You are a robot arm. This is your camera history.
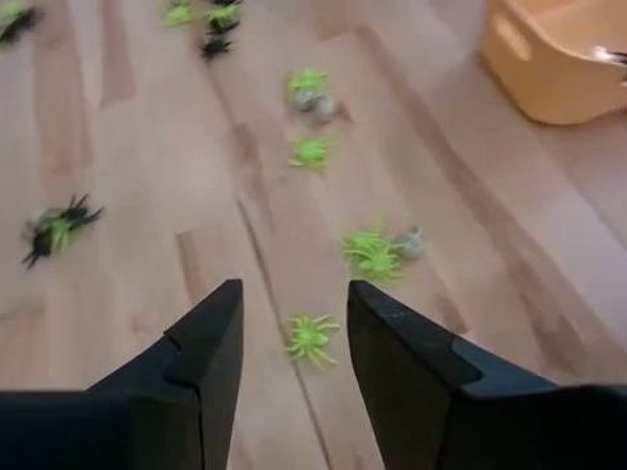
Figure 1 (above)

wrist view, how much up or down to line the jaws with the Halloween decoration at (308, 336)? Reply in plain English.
In the wrist view, the vertical jog that puts the tool tip in line with the Halloween decoration at (308, 336) is 2.8 inches down.

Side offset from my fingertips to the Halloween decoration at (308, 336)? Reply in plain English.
The horizontal offset in the image from the tool tip to the Halloween decoration at (308, 336) is 0.5 inches to the right.

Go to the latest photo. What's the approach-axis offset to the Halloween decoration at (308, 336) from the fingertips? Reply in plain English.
Projected onto the approach axis, the distance from the fingertips to the Halloween decoration at (308, 336) comes to 3.5 inches.

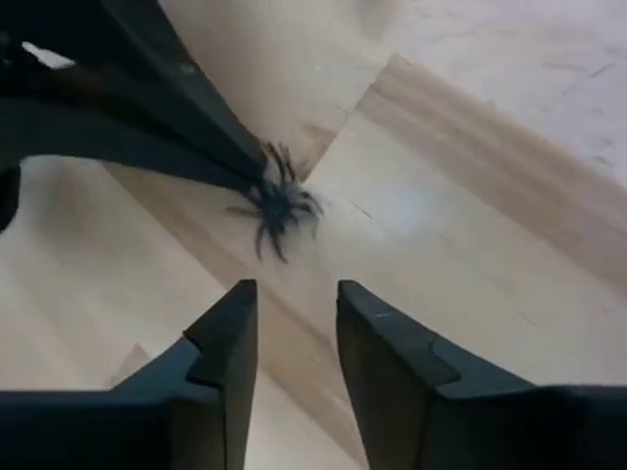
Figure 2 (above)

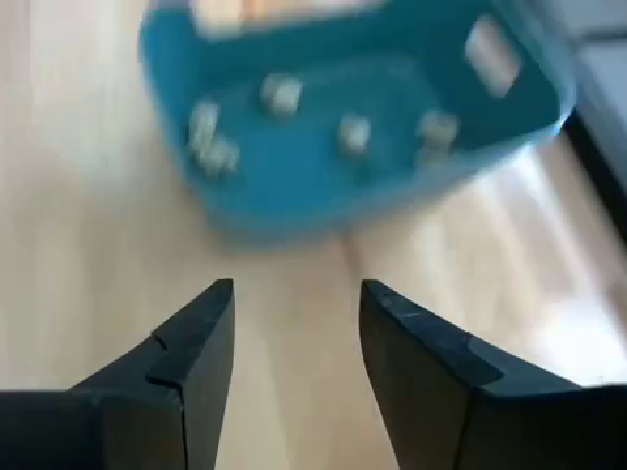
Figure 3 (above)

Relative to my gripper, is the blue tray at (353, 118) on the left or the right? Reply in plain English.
Aligning the TCP with the blue tray at (353, 118) requires a shift to the right.

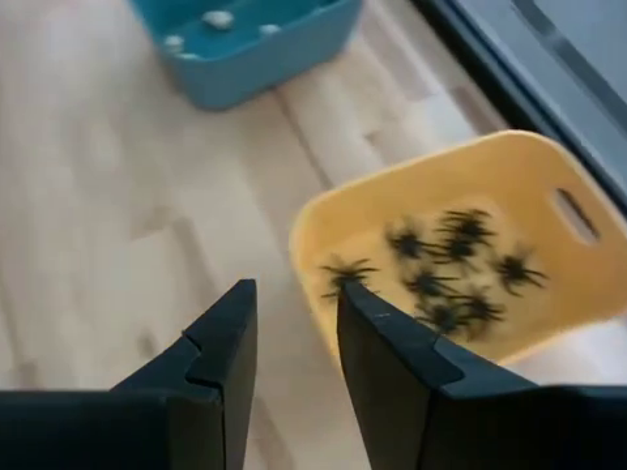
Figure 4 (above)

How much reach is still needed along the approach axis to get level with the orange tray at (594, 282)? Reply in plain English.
The gripper's remaining advance to be level with the orange tray at (594, 282) is 3.7 inches.

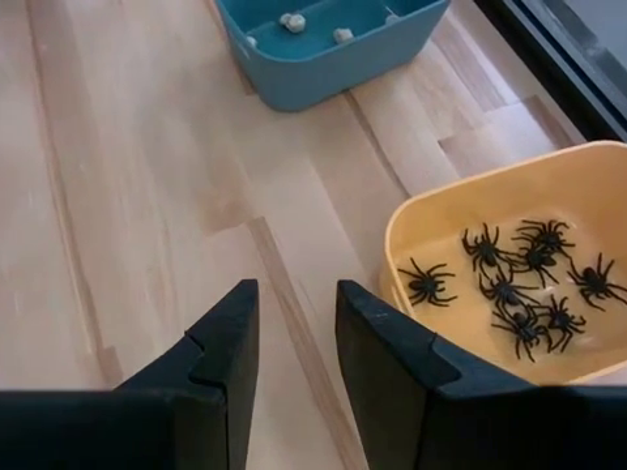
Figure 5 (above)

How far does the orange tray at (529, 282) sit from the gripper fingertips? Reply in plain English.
The distance from the fingertips to the orange tray at (529, 282) is 7.8 inches.

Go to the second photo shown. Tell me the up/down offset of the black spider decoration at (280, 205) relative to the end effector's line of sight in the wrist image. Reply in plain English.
From the hand camera's perspective, the black spider decoration at (280, 205) is offset from the gripper centerline by 0.7 inches up.

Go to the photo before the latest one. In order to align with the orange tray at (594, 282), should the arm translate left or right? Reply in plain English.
In the photo, the orange tray at (594, 282) is found to the right of the gripper.

